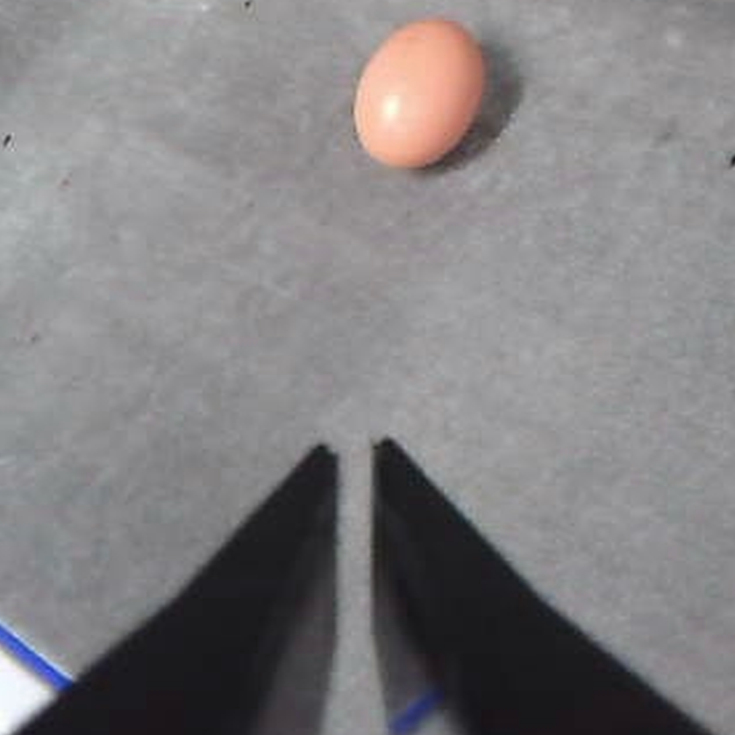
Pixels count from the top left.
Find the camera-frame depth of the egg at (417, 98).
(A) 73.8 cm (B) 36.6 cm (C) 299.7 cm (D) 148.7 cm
B
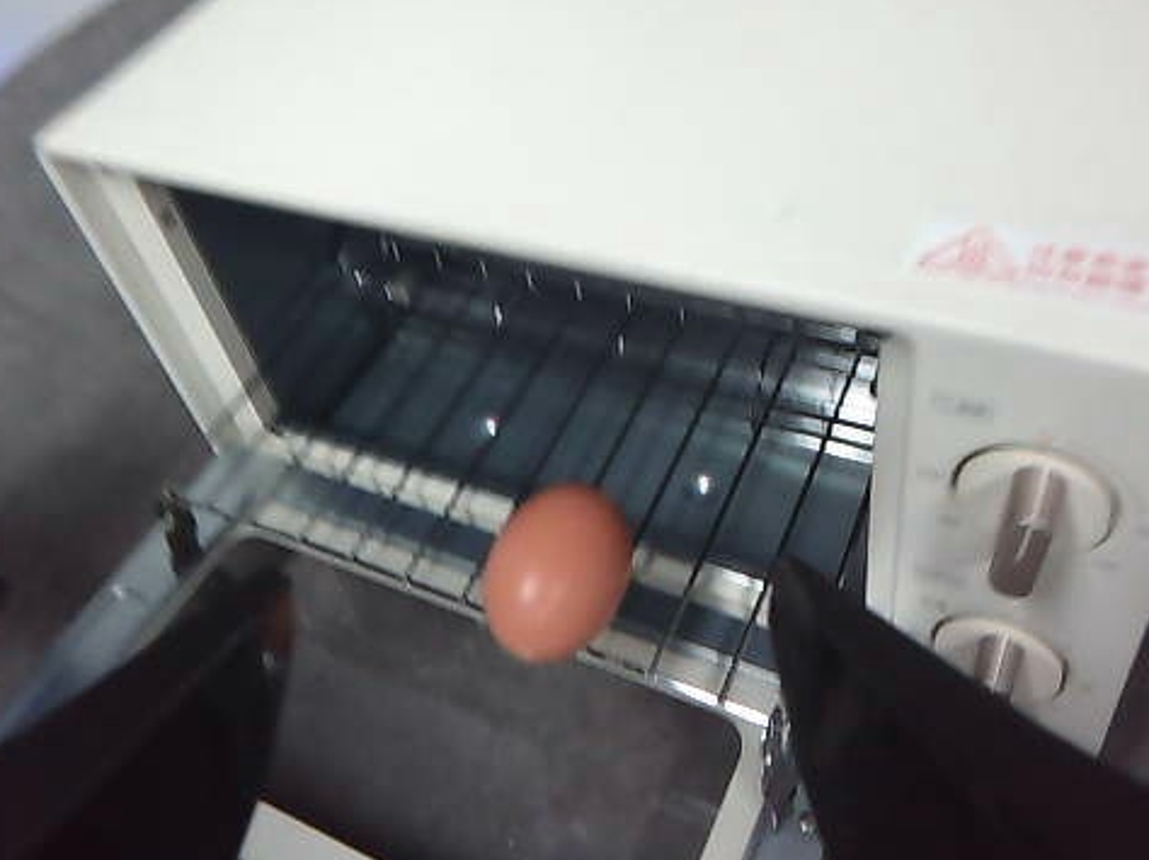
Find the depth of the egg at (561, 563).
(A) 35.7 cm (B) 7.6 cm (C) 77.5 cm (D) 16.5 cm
A
